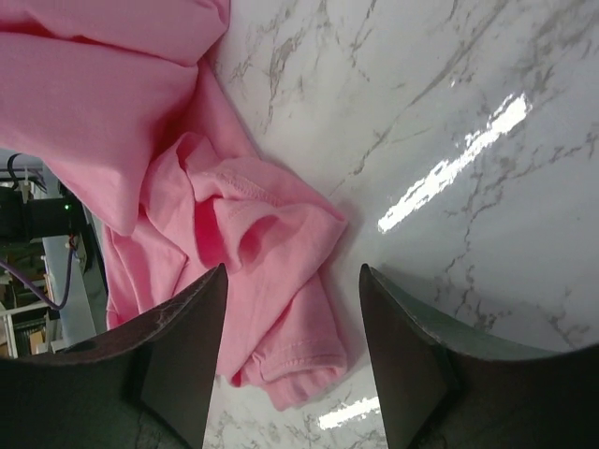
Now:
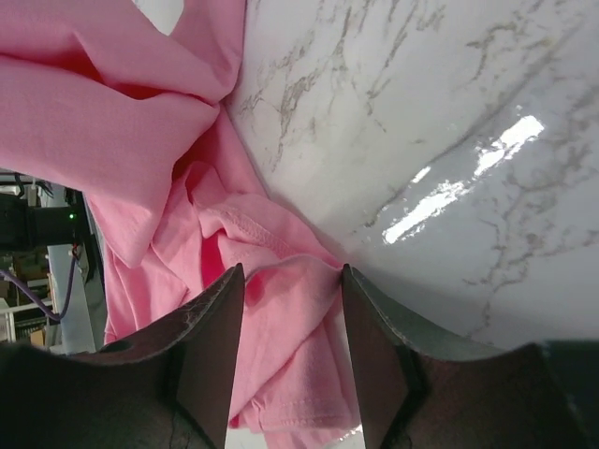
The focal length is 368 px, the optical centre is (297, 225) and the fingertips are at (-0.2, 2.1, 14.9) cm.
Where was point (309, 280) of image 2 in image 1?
[305, 229]
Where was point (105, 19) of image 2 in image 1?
out of view
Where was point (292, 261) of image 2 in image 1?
[287, 211]
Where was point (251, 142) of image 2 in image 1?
[242, 108]
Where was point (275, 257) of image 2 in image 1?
[271, 208]
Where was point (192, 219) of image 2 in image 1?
[184, 184]
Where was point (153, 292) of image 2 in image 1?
[153, 267]
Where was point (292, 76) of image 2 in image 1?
[279, 38]
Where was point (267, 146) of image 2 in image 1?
[258, 110]
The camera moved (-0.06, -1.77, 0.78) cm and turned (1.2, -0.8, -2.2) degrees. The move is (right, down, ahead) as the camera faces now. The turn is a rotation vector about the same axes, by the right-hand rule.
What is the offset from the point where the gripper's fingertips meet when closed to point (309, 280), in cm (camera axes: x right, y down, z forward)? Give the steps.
Same point in image 1: (305, 229)
Lens distortion: small
Corrected for the turn = (305, 229) rotated by (-1.2, 0.8, 2.2) degrees = (310, 237)
Shift in y = 237 - 280 = -43 px
Pixels from centre = 237 - 225 = 12 px
Depth = (focal length · move down - pixels from centre · move ahead) / shift = (368 · (-1.77) - 12 · 0.78) / (-43) = (-651.36 - 9.36) / (-43) = -660.72 / (-43) = 15.4 cm
Right of the camera = (x - centre x) · depth / focal length = (309 - 297) · 15.4 / 368 = 0.5 cm
Down from the camera = (y - centre y) · depth / focal length = (280 - 225) · 15.4 / 368 = 2.3 cm
Offset = (right, down, depth) - fingertips = (0.5, 2.3, 15.4) - (-0.2, 2.1, 14.9) = (0.7, 0.2, 0.5) cm
Between the fingers? yes
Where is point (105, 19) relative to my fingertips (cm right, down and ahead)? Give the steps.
Same point in image 1: out of view, so can't triangulate
Estimated depth ≈ 17.0 cm
Right of the camera ≈ -9.0 cm
Down from the camera ≈ -9.7 cm
Offset = (right, down, depth) - fingertips = (-9.0, -9.7, 17.0) - (-0.2, 2.1, 14.9) = (-8.8, -11.8, 2.1) cm
Between the fingers? no
